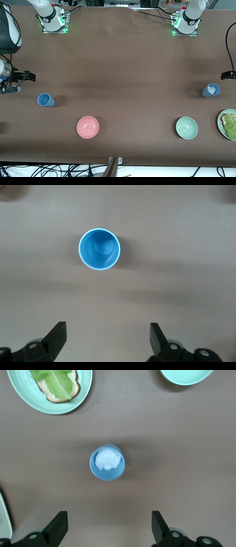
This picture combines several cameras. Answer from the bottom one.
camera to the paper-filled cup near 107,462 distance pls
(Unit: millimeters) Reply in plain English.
Looks like 369 mm.

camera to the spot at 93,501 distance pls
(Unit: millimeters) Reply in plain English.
Looks like 464 mm.

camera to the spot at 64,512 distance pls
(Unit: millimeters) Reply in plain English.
Looks like 142 mm.

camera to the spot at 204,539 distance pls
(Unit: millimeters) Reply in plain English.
Looks like 97 mm.

